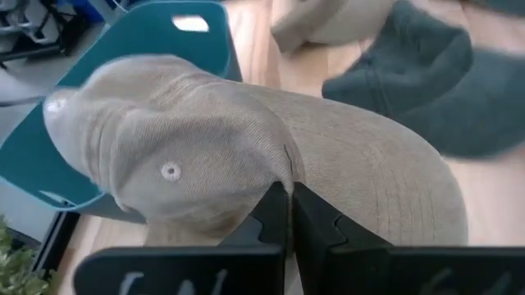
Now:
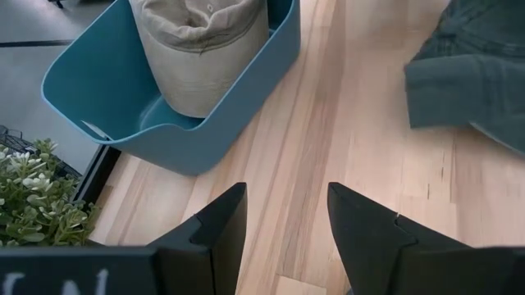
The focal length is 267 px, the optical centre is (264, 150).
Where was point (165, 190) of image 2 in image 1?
[129, 243]
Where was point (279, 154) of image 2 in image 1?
hidden
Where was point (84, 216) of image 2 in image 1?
[45, 284]
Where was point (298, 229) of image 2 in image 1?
hidden
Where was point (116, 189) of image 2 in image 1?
[78, 250]
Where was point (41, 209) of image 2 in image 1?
[0, 285]
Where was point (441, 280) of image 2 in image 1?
on the gripper
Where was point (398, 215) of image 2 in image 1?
on the gripper
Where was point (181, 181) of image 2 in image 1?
[144, 232]
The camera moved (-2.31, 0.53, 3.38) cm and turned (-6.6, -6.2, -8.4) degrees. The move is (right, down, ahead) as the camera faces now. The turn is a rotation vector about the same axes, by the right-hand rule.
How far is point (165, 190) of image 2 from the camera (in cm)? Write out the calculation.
Match in image 1: (129, 243)
Lens distortion: small
Without the rotation = (129, 243) rotated by (6.6, 6.2, 8.4) degrees = (158, 189)
Disparity in x = 158 - 165 = -7 px, too small to triangulate
Depth ≈ 30.7 cm
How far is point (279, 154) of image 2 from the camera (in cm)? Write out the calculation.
Match in image 1: hidden, so can't triangulate
Depth ≈ 28.7 cm
